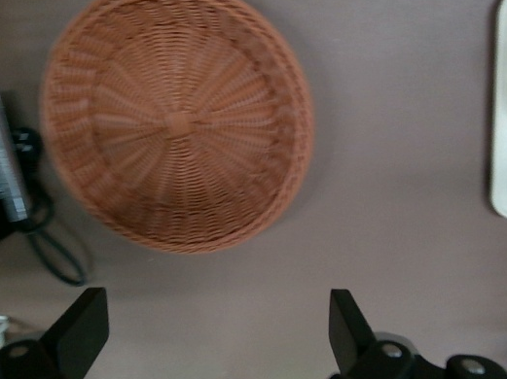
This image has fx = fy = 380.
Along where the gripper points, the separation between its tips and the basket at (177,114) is 29 cm.
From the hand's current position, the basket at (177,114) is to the left.
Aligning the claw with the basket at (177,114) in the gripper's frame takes 7 cm left and 7 cm up.
